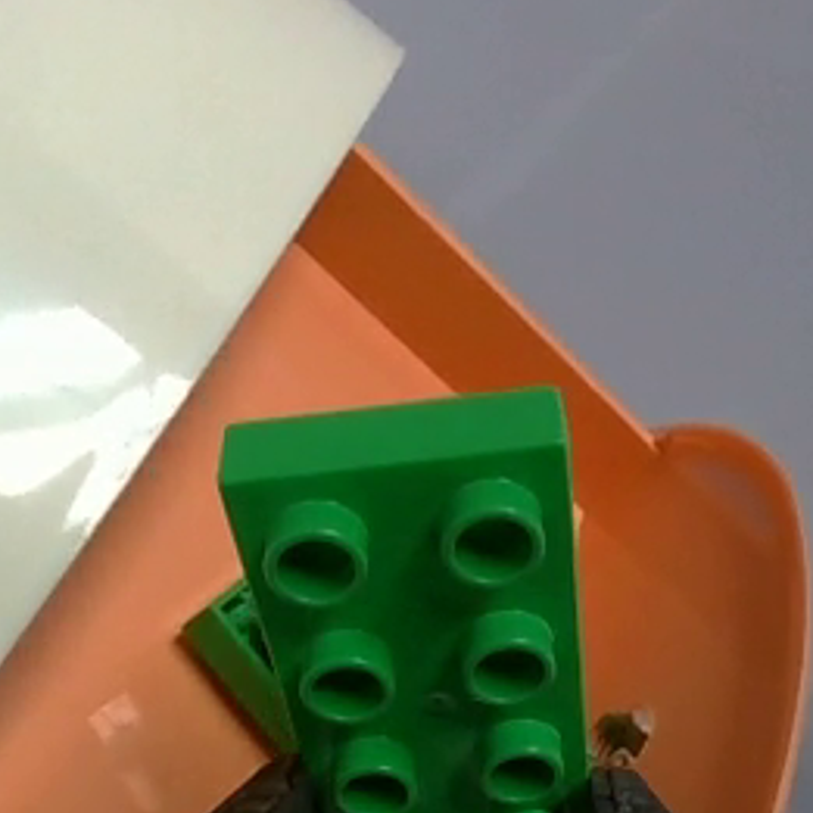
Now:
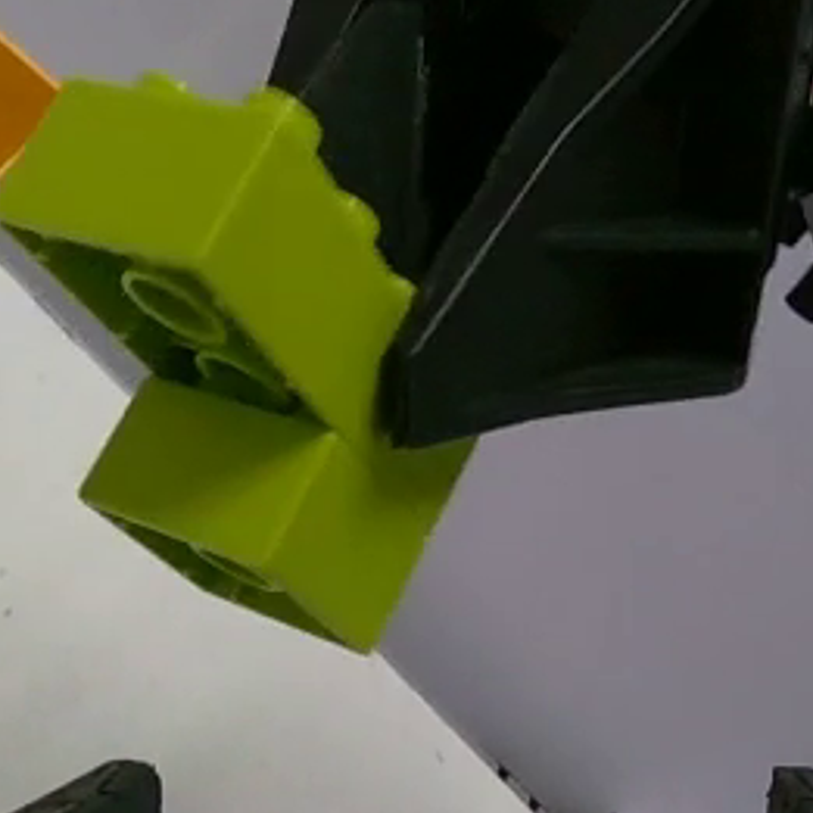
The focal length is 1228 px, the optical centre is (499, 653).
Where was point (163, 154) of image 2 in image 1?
moved
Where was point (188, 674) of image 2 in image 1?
out of view
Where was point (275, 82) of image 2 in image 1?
moved
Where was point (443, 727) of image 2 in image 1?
out of view
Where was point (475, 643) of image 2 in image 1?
out of view
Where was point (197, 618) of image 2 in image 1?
out of view
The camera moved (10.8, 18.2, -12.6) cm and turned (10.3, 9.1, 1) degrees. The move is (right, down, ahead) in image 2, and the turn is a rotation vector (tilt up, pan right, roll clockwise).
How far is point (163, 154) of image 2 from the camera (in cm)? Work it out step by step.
Match in image 1: it moved, so can't triangulate
Estimated depth ~ 12.5 cm
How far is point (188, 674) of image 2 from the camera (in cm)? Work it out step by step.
Match in image 1: out of view, so can't triangulate
Estimated depth ~ 59.2 cm
